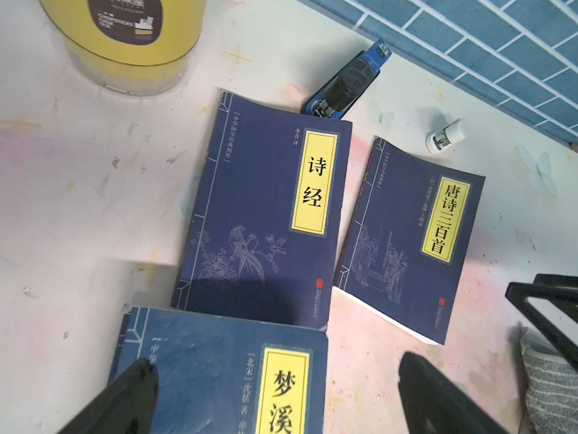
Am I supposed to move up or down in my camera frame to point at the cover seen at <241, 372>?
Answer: down
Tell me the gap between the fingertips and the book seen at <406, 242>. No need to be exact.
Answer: 25cm
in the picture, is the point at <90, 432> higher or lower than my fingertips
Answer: lower
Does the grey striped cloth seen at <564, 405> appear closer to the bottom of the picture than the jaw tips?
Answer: yes
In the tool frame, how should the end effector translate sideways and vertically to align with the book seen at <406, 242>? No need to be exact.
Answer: 14cm to the right, then 9cm down
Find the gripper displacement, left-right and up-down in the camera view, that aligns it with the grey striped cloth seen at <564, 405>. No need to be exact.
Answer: 32cm to the right, then 24cm down
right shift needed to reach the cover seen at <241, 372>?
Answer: no
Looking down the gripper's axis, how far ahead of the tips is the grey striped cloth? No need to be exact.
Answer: 12cm
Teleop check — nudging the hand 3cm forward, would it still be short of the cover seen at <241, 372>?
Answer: yes
